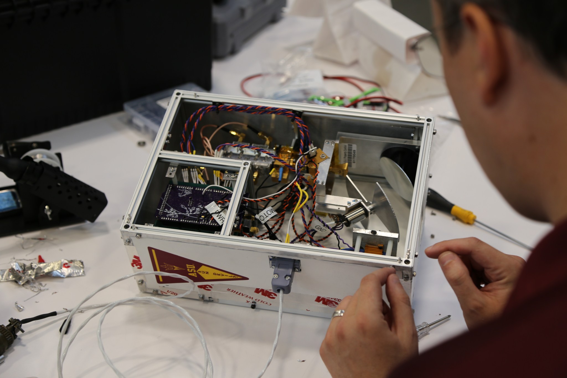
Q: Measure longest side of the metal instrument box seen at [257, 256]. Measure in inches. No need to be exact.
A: 12 in.
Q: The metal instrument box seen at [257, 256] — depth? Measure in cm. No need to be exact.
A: 68 cm.
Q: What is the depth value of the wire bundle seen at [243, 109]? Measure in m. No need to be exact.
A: 0.77 m.
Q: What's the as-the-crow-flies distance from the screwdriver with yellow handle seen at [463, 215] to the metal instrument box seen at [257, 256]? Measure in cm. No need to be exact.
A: 25 cm.
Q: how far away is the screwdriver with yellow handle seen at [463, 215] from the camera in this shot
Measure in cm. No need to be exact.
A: 81 cm.
